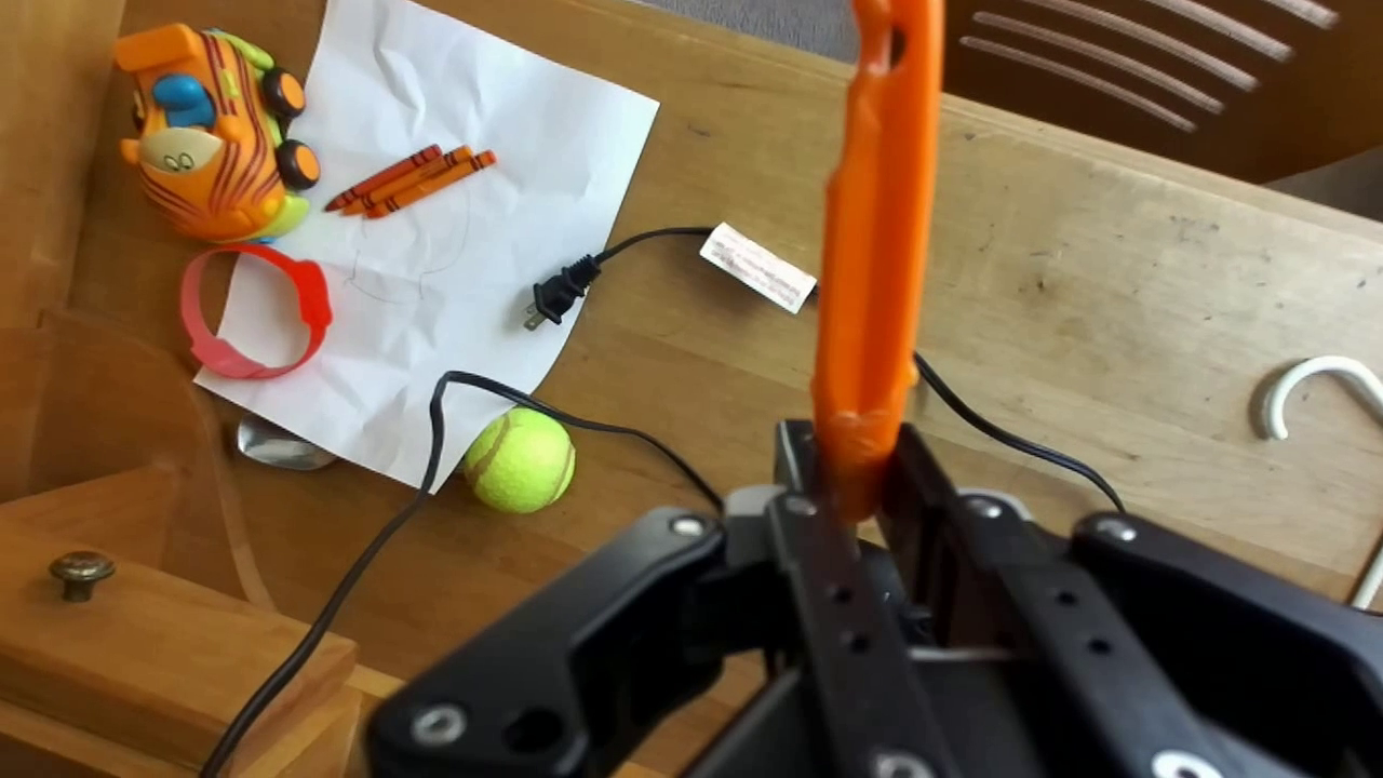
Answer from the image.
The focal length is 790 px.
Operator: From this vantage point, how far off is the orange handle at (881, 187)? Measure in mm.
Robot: ~131 mm
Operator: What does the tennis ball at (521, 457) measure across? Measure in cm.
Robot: ~6.2 cm
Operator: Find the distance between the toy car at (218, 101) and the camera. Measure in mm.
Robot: ~448 mm
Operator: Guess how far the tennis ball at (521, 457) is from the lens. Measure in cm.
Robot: ~44.8 cm
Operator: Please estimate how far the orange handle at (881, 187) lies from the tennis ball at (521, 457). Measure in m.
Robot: ~0.349 m
